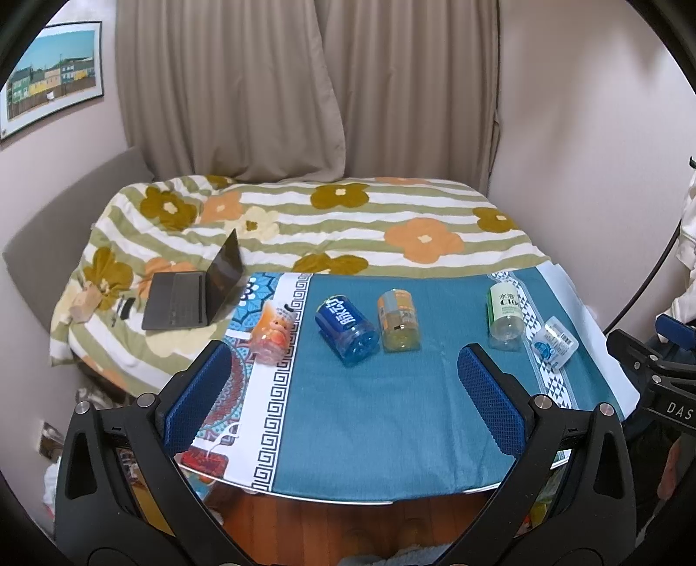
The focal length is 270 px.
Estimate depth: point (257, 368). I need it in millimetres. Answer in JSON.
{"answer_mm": 374}
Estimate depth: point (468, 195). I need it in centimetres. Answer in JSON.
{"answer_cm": 126.1}
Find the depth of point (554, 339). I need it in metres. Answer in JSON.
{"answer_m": 0.326}
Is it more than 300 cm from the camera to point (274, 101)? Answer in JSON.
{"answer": false}
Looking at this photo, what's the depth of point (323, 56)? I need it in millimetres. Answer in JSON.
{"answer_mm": 972}
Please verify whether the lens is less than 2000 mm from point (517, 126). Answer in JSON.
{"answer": true}
